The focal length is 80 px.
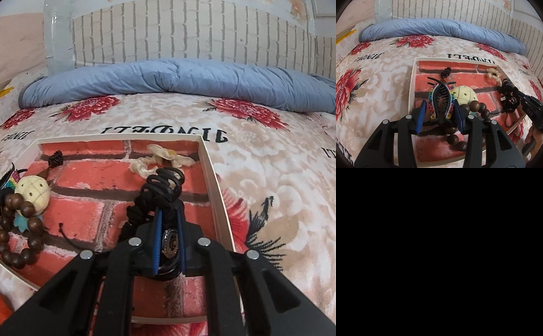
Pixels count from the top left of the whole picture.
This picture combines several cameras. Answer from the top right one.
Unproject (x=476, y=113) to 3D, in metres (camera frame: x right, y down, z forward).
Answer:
(0.072, 0.062, 0.137)

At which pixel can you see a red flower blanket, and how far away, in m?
(375, 84), 0.173 m

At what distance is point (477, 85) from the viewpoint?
0.698 feet

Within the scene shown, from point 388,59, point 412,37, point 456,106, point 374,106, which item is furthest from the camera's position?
point 412,37

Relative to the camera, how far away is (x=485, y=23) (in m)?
0.768

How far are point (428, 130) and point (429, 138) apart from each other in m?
0.016

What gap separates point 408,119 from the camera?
71 mm

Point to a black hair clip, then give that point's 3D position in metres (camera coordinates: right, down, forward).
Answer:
[441,102], at (0.003, 0.029, 0.116)

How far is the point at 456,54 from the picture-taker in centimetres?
34.4

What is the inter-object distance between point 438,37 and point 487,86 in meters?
0.469

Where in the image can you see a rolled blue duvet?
(439, 29)

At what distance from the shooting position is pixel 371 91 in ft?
0.509

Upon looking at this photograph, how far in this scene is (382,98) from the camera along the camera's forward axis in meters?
0.149

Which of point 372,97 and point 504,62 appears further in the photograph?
point 504,62

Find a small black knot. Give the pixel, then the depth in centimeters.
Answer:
[446,72], 20.2 centimeters

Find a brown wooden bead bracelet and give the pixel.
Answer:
(477, 106)

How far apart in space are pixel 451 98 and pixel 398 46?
413mm

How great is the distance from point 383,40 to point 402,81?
0.555 m

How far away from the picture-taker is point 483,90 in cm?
20.3

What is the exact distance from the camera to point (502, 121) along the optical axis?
0.441 ft

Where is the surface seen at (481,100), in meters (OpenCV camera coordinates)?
(0.104, 0.045, 0.177)

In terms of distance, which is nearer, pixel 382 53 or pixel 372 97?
pixel 372 97

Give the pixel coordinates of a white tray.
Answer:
(412, 90)
